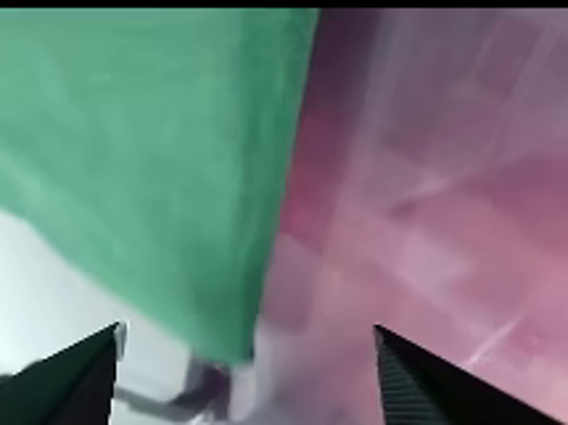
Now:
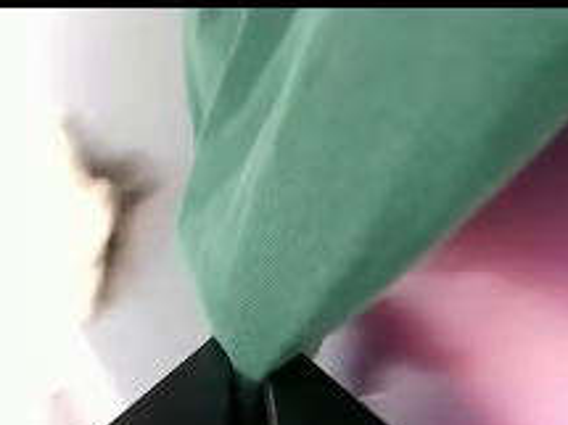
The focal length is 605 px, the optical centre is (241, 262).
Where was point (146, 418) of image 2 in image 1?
on the gripper
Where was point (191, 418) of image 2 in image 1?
on the gripper
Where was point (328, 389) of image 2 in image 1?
on the gripper
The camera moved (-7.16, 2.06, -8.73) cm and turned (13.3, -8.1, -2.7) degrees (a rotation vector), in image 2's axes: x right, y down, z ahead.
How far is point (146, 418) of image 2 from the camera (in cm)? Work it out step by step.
In image 1: it moves with the camera, so can't triangulate
Depth ≈ 13.4 cm
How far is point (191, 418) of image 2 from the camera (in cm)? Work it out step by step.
In image 1: it moves with the camera, so can't triangulate
Depth ≈ 13.5 cm
